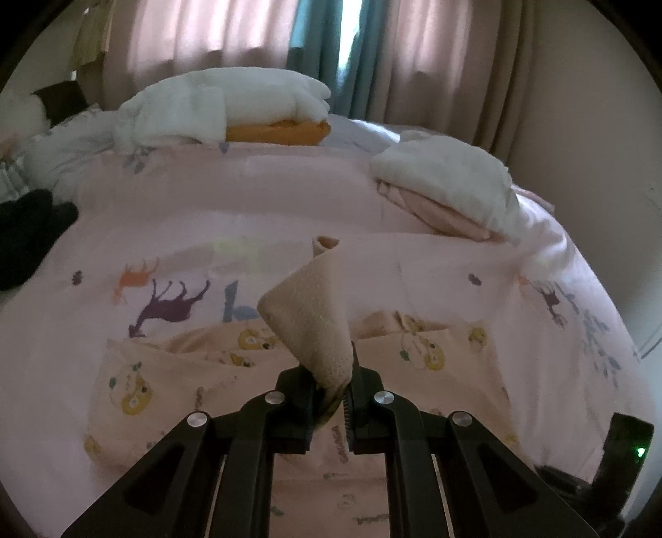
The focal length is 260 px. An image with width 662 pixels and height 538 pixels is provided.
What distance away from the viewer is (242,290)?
0.843ft

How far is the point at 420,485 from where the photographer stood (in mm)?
42

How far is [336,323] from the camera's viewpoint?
8.5cm

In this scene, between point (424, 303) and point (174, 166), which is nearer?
point (424, 303)

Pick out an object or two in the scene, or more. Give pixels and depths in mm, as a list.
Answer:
- bed (289, 198): 380 mm

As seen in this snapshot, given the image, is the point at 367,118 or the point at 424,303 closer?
the point at 424,303

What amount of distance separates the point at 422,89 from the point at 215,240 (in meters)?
1.145

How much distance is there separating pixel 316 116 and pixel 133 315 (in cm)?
52.1

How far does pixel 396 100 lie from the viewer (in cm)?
88.3

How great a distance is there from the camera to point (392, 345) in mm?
215

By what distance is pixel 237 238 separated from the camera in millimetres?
312

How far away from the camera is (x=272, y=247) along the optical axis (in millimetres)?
310

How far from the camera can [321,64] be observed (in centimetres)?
76.9

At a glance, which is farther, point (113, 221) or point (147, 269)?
point (113, 221)

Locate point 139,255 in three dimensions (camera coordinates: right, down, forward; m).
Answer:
(-0.253, -0.037, 0.270)

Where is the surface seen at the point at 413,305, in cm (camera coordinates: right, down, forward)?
(9.3, 2.5, 27.6)

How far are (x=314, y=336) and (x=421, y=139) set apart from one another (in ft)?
1.678

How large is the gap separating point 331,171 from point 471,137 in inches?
42.54
